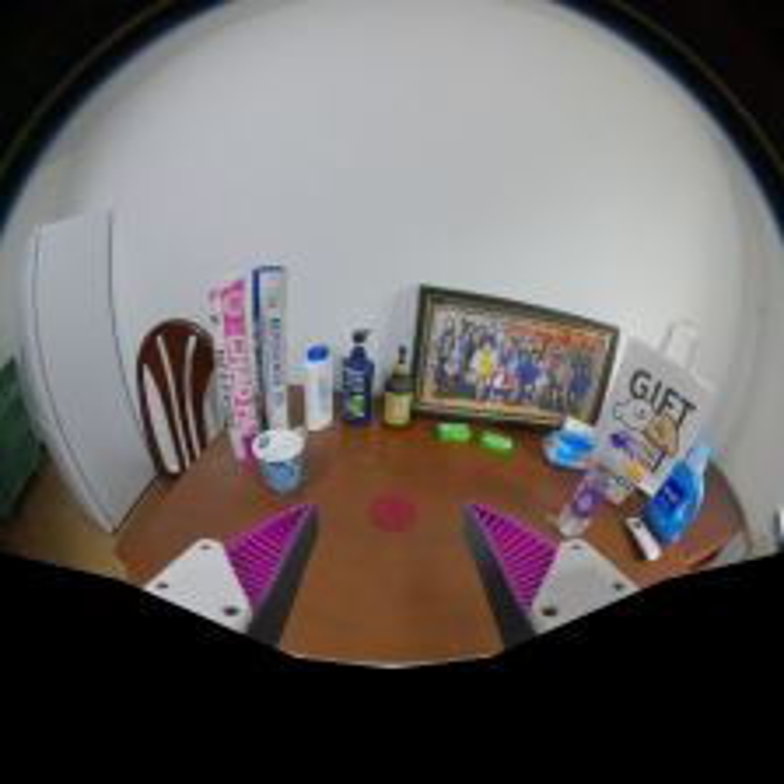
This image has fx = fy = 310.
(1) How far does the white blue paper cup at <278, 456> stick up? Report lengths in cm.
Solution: 11.2
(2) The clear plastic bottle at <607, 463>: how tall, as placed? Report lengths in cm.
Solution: 22.5
